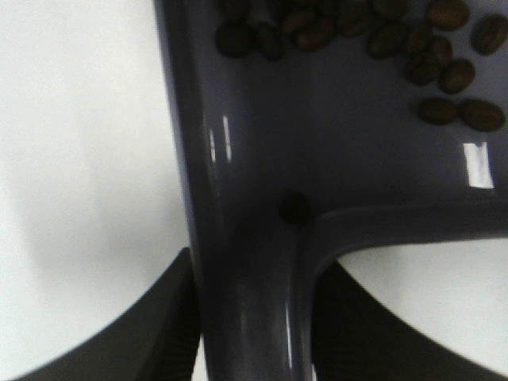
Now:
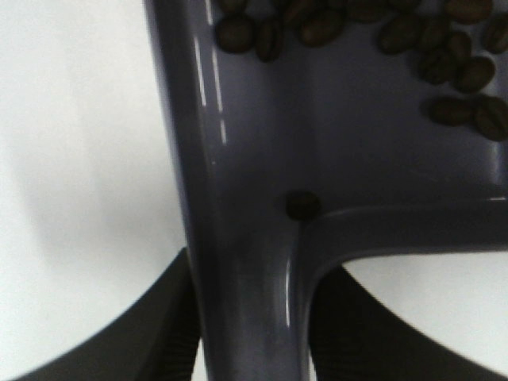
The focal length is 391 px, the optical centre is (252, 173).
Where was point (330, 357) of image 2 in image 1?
on the gripper
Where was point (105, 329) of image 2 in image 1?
on the gripper
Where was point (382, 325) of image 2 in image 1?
on the gripper
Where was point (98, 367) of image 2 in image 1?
on the gripper
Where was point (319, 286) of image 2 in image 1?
on the gripper
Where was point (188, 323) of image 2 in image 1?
on the gripper
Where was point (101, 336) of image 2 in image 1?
on the gripper
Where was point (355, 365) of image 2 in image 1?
on the gripper
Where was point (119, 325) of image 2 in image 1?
on the gripper
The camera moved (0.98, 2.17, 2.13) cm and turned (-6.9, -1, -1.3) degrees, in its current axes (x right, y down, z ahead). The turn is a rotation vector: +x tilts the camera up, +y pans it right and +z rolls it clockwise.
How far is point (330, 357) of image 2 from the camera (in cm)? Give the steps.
In image 1: it moves with the camera, so can't triangulate
Estimated depth ~ 9.2 cm
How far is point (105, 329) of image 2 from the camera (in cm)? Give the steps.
In image 1: it moves with the camera, so can't triangulate
Estimated depth ~ 7.6 cm
